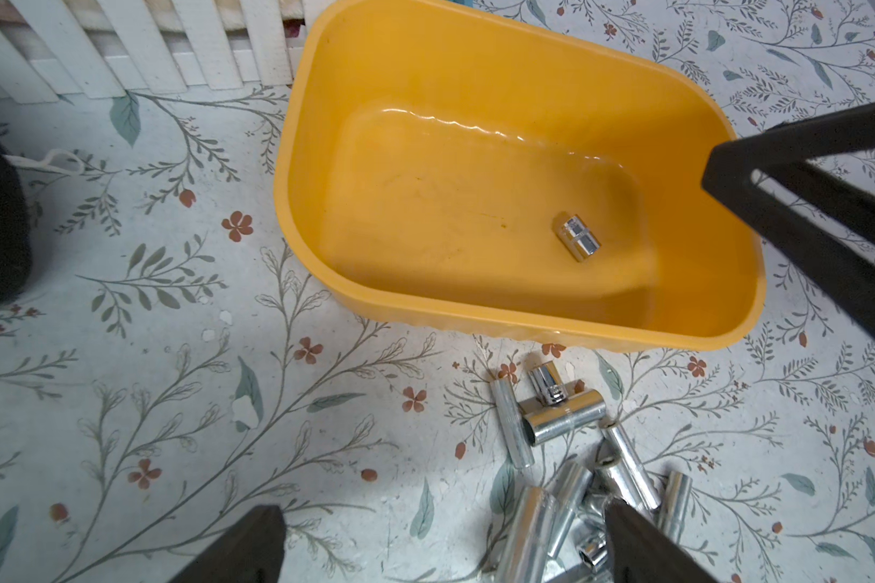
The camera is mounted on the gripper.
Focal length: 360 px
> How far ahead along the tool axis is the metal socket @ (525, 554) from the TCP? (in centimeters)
4.2 cm
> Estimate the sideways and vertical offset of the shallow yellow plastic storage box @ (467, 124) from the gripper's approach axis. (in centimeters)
Right 0.9 cm, up 8.8 cm
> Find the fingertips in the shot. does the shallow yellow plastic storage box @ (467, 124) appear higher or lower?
Higher
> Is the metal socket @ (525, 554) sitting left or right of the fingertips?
Right
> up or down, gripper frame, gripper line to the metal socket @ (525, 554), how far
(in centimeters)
Down 8.0 cm
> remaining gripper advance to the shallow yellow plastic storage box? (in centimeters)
21.4 cm
